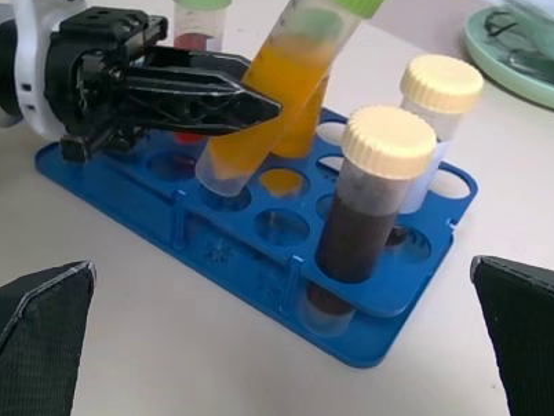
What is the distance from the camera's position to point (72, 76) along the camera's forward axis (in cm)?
23.6

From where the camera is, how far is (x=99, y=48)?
236 mm

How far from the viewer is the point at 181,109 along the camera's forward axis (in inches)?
9.52

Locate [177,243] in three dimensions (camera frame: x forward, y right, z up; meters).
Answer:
(0.291, -0.055, -0.019)

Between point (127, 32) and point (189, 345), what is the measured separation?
149 mm

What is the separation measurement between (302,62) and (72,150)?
0.373ft

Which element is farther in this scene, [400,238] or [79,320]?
[400,238]

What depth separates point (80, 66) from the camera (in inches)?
9.33

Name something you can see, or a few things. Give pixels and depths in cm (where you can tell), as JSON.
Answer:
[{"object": "tilted yellow tube", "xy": [274, 86], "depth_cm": 24.6}, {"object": "blue rack", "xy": [214, 238]}]

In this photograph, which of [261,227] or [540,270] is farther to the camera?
[261,227]

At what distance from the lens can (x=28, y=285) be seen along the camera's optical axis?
0.076 metres

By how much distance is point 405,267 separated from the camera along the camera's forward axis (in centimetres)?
26.0

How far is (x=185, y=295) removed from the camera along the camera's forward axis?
27.9 cm

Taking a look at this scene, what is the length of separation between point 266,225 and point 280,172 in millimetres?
43

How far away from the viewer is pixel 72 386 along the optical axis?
84mm

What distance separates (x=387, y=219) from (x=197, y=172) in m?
0.106

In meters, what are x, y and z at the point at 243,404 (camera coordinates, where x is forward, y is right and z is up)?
(0.237, -0.015, -0.088)

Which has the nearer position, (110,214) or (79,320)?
(79,320)
